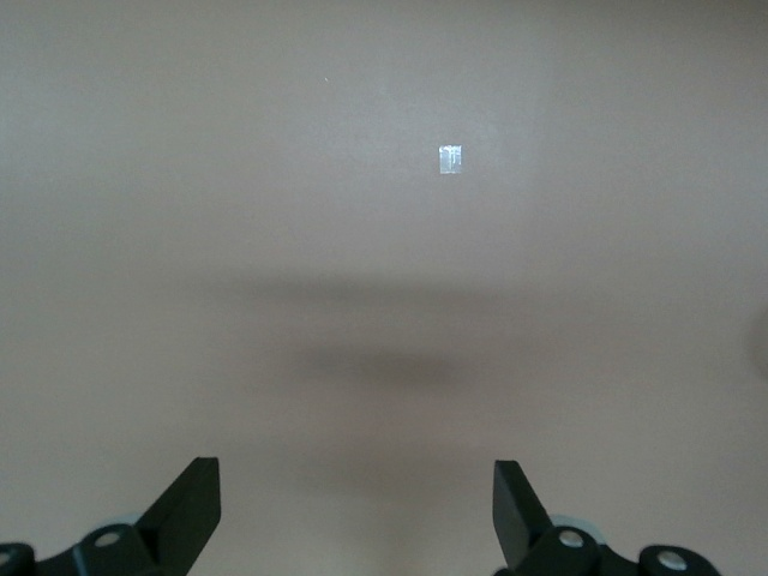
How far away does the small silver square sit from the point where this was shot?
51.5 cm

